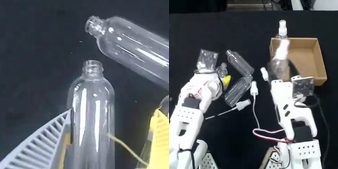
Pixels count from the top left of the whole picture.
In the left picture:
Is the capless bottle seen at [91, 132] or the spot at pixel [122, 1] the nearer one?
The capless bottle seen at [91, 132]

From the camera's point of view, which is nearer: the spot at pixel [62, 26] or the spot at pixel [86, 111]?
The spot at pixel [86, 111]

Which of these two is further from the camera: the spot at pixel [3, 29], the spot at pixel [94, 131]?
The spot at pixel [3, 29]

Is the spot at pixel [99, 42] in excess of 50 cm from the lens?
No

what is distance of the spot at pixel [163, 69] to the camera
19.7 cm

